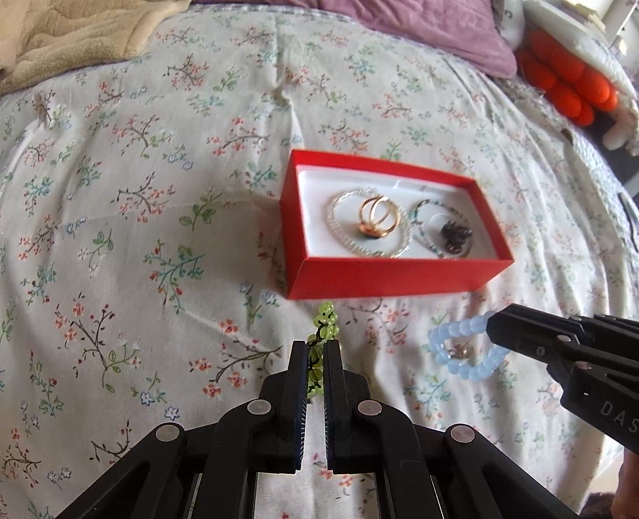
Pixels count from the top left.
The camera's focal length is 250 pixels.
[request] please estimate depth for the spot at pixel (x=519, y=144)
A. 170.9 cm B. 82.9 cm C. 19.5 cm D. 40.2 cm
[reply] D. 40.2 cm
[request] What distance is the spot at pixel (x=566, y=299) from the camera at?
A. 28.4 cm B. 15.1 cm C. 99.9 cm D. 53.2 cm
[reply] A. 28.4 cm
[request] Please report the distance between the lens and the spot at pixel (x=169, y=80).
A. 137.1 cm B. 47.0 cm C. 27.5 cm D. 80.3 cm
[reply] C. 27.5 cm
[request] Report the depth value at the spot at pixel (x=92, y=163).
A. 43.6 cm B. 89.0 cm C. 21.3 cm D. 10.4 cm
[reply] C. 21.3 cm
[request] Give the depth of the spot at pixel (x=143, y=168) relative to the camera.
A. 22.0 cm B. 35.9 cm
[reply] A. 22.0 cm
